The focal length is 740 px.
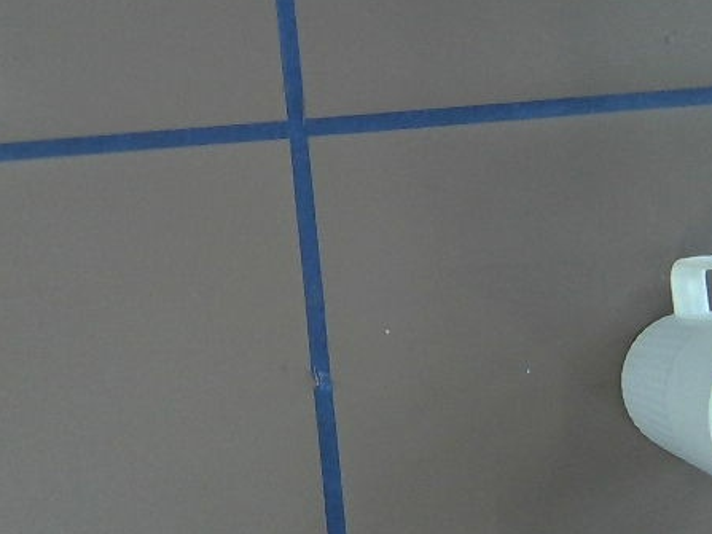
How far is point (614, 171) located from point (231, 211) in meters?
0.206

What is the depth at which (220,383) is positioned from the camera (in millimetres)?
387

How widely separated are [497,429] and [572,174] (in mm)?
143

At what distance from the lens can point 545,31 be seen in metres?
0.401

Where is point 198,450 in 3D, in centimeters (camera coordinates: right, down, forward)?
(-8.2, 9.6, 38.5)

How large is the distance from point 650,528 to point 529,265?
0.156m

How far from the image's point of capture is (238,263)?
38.9 centimetres

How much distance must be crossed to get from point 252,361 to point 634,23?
0.275 m

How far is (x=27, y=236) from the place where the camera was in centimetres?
38.3

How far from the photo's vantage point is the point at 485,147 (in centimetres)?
39.8

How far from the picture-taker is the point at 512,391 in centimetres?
39.6

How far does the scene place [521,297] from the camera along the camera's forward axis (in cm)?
39.7

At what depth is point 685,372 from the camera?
0.335 m

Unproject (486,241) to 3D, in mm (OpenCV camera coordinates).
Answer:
(70, -14, 397)

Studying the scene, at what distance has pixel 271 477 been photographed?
387 millimetres

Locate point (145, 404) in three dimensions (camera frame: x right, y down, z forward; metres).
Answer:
(-0.109, 0.071, 0.384)

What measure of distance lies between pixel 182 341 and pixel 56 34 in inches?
6.82

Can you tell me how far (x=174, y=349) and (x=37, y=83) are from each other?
15.6 centimetres
